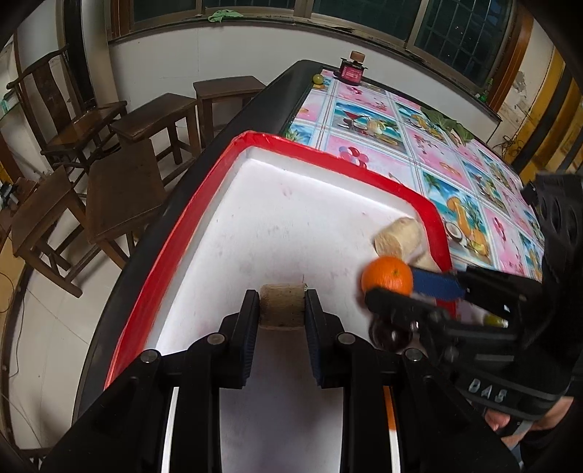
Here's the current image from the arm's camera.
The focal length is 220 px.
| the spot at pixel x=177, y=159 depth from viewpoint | 116.6 cm |
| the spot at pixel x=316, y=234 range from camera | 17.3 cm |
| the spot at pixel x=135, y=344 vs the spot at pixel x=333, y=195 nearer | the spot at pixel x=135, y=344 |
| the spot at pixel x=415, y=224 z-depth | 16.2 cm |
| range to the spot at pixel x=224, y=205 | 17.5 cm |
